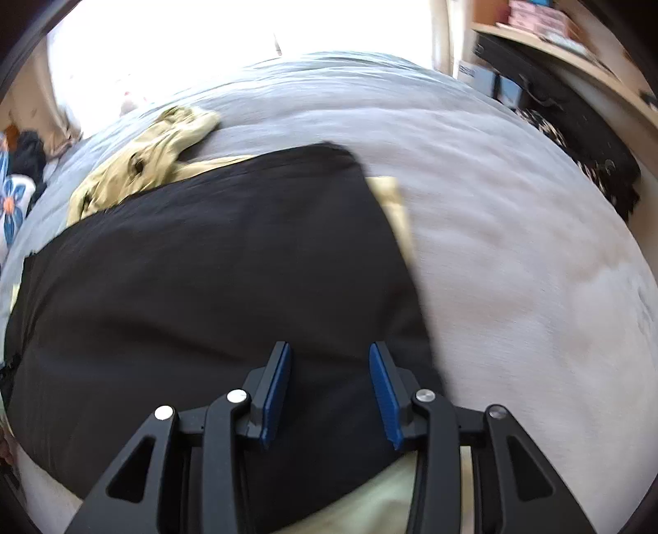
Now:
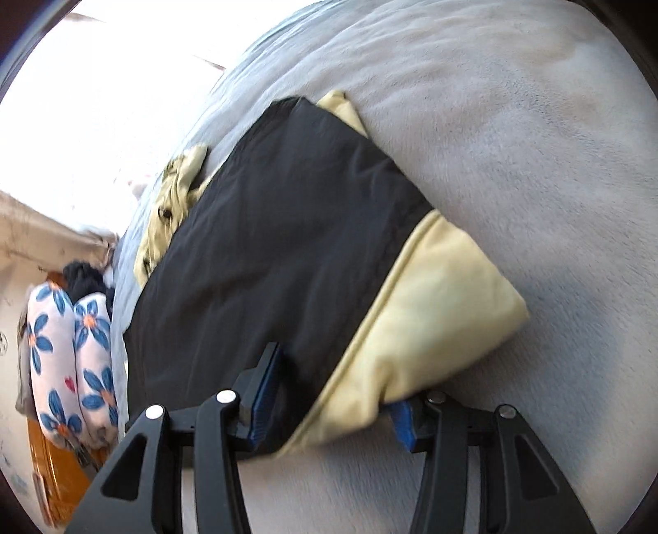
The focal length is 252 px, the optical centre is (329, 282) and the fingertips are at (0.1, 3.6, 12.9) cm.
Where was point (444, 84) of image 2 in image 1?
[494, 255]
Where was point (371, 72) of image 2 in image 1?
[432, 185]
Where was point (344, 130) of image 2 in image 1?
[388, 241]
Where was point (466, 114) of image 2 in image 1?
[499, 304]
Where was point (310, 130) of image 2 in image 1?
[352, 212]
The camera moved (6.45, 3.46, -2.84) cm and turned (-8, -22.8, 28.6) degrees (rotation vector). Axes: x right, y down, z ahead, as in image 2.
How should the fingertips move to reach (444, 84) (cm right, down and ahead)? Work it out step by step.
In image 1: (494, 255)
Lens distortion: noticeable, but triangulation still works here
Without the rotation = (494, 255) rotated by (8, 22.8, -28.6) degrees = (645, 46)
Shift in x = 645 - 444 = 201 px
Pixels from centre = 645 - 329 = 316 px
Depth = (focal length * move right - pixels from centre * move ahead) / shift = (252 * 6.45 - 316 * (-2.84)) / 201 = (1625.4 - (-897.44)) / 201 = 2522.84 / 201 = 12.6 cm
Right of the camera: about 8.4 cm
Down from the camera: about -14.5 cm
Offset = (right, down, depth) - fingertips = (8.4, -14.5, 12.6) - (0.1, 3.6, 12.9) = (8.3, -18.1, -0.3) cm
Between the fingers? no
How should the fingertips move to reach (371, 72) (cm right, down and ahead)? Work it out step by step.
In image 1: (432, 185)
Lens distortion: noticeable, but triangulation still works here
Without the rotation = (432, 185) rotated by (8, 22.8, -28.6) degrees = (492, 29)
Shift in x = 492 - 371 = 121 px
Pixels from centre = 492 - 329 = 163 px
Depth = (focal length * move right - pixels from centre * move ahead) / shift = (252 * 6.45 - 163 * (-2.84)) / 121 = (1625.4 - (-462.92)) / 121 = 2088.32 / 121 = 17.3 cm
Right of the camera: about 3.9 cm
Down from the camera: about -19.9 cm
Offset = (right, down, depth) - fingertips = (3.9, -19.9, 17.3) - (0.1, 3.6, 12.9) = (3.8, -23.5, 4.4) cm
Between the fingers? no
